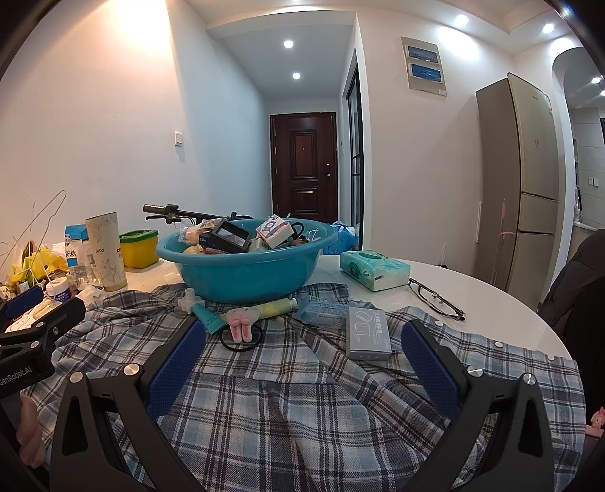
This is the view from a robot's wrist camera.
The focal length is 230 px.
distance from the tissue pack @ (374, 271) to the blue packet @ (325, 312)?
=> Somewhere around 146 millimetres.
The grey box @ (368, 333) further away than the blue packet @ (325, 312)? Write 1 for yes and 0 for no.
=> 0
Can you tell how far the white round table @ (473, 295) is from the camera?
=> Depth: 346 millimetres.
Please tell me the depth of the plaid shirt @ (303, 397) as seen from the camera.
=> Somewhere near 181 millimetres.
